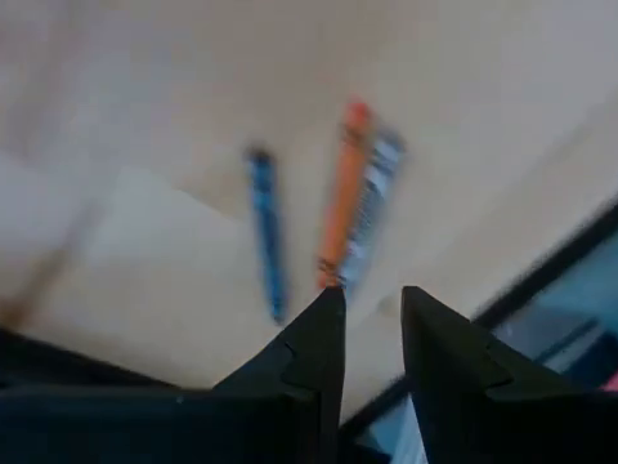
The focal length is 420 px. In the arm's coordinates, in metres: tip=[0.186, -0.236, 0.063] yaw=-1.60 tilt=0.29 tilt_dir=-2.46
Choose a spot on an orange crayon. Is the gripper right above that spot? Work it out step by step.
Orange crayon: at (354, 156)
Where the gripper would land: (329, 186)
Error right in the image ~ 0.011 m
Error up in the image ~ 0.012 m
Image right, in the arm's axes = (cos(yaw), sin(yaw)) = (cos(-1.60), sin(-1.60)) = (-0.029, -1.000)
Image up, in the arm's axes = (-sin(yaw), cos(yaw)) = (1.000, -0.029)
Move = error right * image right + error up * image up = 0.011 * (-0.029, -1.000) + 0.012 * (1.000, -0.029) = (0.012, -0.011) m
Goal = tip + move = (0.186, -0.236) + (0.012, -0.011) = (0.198, -0.247) m
Length of the move = sqrt(0.012**2 + (-0.011)**2) = 0.016 m
Lined up (within 0.02 m)? 0.016 < 0.02, so yes
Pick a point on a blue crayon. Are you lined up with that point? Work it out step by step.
Blue crayon: at (260, 160)
Where the gripper would land: (329, 186)
Error right in the image ~ -0.026 m
Error up in the image ~ 0.013 m
Image right, in the arm's axes = (cos(yaw), sin(yaw)) = (cos(-1.60), sin(-1.60)) = (-0.029, -1.000)
Image up, in the arm's axes = (-sin(yaw), cos(yaw)) = (1.000, -0.029)
Move = error right * image right + error up * image up = -0.026 * (-0.029, -1.000) + 0.013 * (1.000, -0.029) = (0.014, 0.026) m
Goal = tip + move = (0.186, -0.236) + (0.014, 0.026) = (0.200, -0.210) m
Length of the move = sqrt(0.014**2 + 0.026**2) = 0.030 m
Lined up (within 0.02 m)? 0.030 >= 0.02, so no
